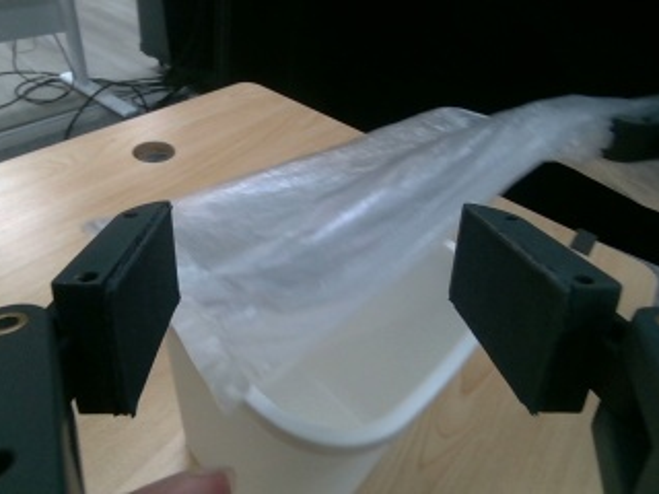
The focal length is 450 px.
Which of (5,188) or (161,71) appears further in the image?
(161,71)

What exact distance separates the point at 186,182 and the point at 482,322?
432 mm

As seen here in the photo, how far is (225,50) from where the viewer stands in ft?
4.889

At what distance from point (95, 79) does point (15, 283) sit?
6.153 feet

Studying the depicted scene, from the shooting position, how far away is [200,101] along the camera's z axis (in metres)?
0.625

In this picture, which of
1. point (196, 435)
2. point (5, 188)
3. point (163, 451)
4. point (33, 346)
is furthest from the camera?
point (5, 188)

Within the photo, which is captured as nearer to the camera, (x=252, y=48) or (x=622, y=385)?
(x=622, y=385)

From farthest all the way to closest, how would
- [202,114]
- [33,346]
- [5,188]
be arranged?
[202,114] > [5,188] > [33,346]

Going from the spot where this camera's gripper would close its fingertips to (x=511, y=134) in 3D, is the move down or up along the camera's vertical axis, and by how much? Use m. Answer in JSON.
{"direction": "up", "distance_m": 0.046}

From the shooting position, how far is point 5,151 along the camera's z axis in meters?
1.437

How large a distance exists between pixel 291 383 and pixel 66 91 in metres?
1.978

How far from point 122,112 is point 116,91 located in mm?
195

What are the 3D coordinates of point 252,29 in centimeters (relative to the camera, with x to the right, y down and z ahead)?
(-26.1, -72.8, 147.4)

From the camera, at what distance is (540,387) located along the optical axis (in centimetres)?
8.1

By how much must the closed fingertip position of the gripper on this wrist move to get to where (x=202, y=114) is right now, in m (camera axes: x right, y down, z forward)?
(-0.170, -0.178, 0.495)

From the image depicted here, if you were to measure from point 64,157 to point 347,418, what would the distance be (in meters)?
0.412

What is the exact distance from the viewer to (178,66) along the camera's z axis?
5.873 ft

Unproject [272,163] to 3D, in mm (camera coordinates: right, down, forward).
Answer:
(-69, -100, 535)

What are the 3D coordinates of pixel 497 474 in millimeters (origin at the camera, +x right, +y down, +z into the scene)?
(108, 147, 298)

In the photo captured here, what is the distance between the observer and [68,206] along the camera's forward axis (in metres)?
0.415

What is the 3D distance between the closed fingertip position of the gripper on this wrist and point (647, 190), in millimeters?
214

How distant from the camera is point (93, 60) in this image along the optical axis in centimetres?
202.5

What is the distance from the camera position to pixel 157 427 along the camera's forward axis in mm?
277

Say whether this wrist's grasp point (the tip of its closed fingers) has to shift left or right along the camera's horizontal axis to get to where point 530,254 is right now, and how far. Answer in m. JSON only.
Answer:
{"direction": "right", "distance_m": 0.041}

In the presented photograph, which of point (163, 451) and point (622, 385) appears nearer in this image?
point (622, 385)

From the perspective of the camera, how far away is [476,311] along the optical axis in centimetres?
10.1

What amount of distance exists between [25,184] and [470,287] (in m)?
0.478
